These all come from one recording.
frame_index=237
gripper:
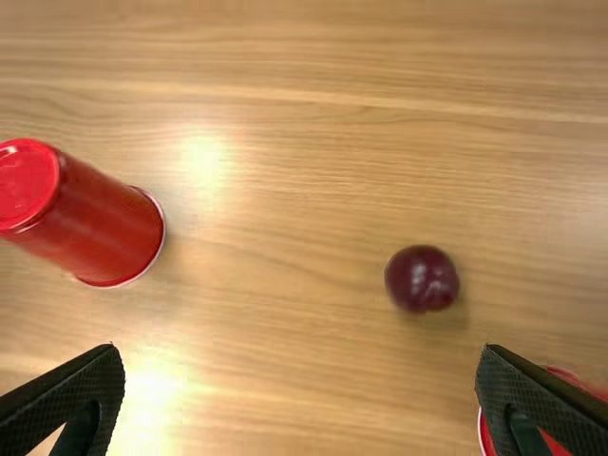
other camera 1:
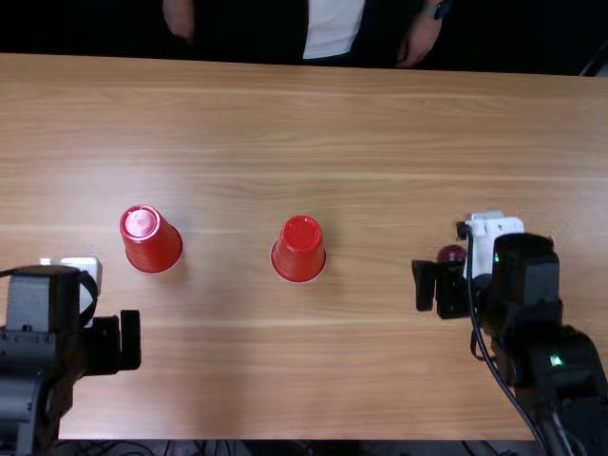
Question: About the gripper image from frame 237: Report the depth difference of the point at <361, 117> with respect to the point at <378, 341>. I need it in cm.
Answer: 5.8 cm more distance.

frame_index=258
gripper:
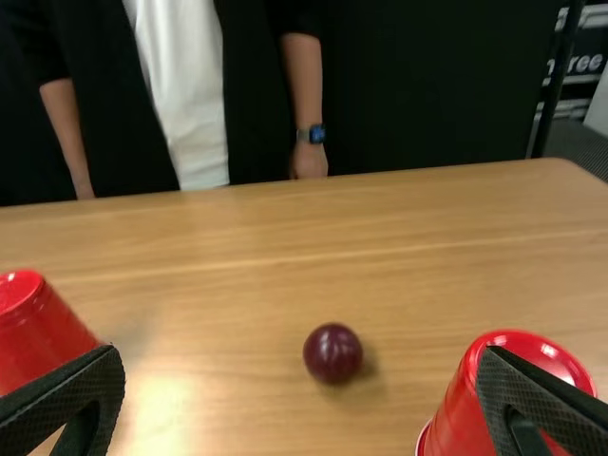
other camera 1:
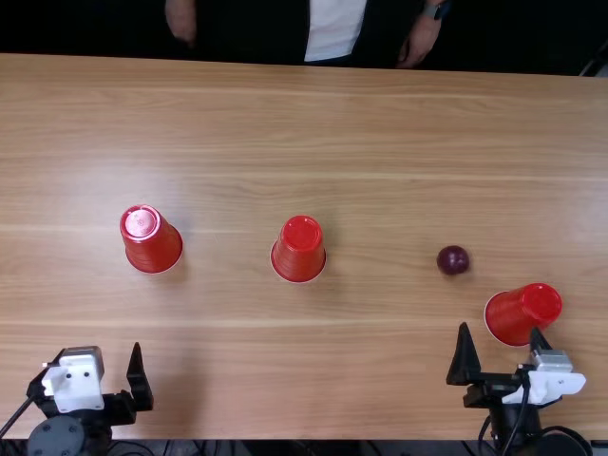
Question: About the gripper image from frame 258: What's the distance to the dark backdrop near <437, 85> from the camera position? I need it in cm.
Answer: Roughly 82.8 cm.

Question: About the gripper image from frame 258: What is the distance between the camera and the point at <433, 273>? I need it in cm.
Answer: Its depth is about 43.4 cm.

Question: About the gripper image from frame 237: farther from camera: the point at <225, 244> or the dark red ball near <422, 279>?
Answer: Probably the point at <225, 244>.

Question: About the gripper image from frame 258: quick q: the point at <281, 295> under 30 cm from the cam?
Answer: no

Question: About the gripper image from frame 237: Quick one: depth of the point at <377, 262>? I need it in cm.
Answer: Depth: 30.6 cm.

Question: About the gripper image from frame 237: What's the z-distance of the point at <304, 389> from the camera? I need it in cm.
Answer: About 28.2 cm.

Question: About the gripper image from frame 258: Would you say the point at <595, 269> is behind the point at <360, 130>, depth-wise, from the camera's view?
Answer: no

